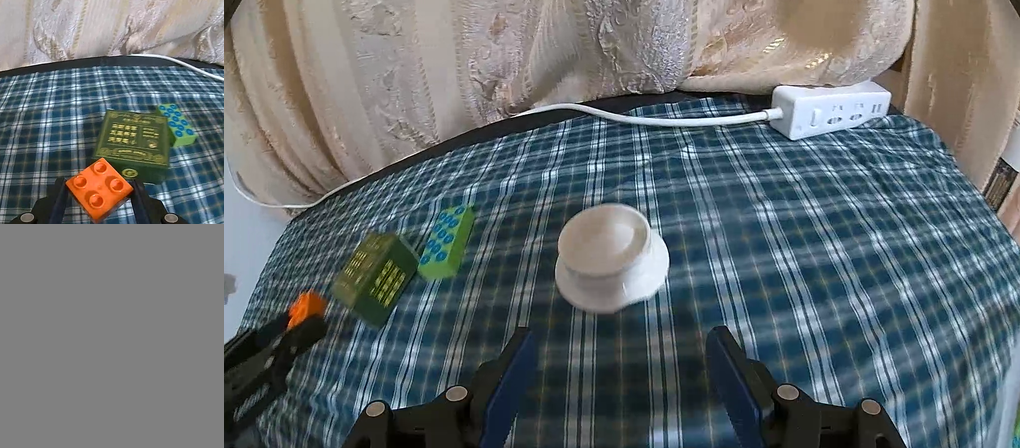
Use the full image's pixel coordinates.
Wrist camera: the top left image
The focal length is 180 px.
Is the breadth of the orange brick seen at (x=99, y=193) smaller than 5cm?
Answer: Yes.
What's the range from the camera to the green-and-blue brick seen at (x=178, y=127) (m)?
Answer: 0.198m.
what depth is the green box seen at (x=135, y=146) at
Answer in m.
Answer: 0.156m.
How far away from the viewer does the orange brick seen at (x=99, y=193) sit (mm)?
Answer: 103mm.
